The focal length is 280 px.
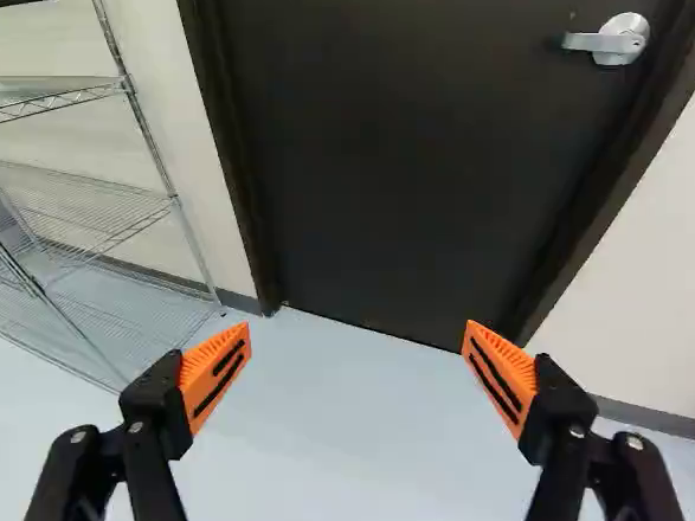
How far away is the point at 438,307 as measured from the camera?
1.014 metres

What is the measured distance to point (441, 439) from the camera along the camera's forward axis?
3.039ft

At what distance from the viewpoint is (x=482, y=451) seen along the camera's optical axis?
0.894 meters

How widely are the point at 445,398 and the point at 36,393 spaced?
1526 millimetres

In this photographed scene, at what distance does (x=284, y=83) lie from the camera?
28.37 inches

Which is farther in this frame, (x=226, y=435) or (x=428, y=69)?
(x=226, y=435)

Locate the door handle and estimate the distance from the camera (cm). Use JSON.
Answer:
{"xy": [611, 42], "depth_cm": 44.4}

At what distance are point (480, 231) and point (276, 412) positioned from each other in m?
0.922

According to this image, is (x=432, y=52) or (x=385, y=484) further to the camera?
(x=385, y=484)

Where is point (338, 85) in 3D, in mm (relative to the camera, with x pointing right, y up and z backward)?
(-23, 419, -681)

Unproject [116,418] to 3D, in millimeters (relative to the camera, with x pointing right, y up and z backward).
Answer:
(-797, -546, -961)

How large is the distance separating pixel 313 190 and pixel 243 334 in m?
0.743

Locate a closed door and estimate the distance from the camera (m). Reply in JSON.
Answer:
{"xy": [412, 171], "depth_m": 0.744}

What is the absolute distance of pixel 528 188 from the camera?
26.84 inches

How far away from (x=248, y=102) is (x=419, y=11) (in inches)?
18.32

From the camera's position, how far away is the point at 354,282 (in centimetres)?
106.7

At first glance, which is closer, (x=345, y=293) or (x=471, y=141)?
(x=471, y=141)

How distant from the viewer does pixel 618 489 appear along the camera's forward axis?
0.096 metres

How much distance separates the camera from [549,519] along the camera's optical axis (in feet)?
0.248
